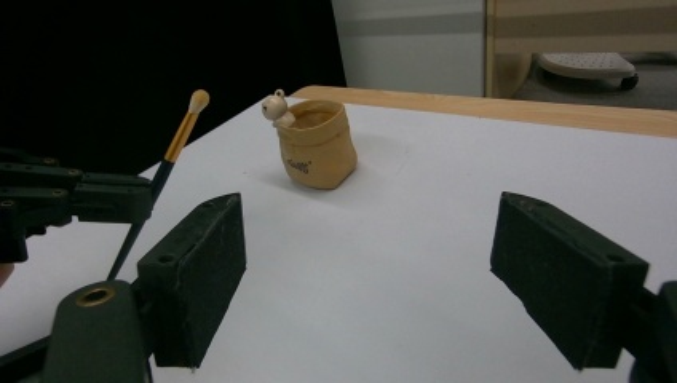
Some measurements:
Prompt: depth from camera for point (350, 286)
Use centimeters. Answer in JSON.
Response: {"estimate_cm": 26.9}

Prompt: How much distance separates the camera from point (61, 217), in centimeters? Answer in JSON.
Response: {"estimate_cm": 19.6}

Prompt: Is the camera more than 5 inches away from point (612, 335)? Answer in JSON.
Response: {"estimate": false}

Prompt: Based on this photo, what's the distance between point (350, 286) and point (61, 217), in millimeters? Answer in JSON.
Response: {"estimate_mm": 192}

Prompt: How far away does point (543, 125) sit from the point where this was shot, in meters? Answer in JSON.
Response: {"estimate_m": 0.381}

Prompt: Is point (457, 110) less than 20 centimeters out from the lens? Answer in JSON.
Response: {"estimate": false}

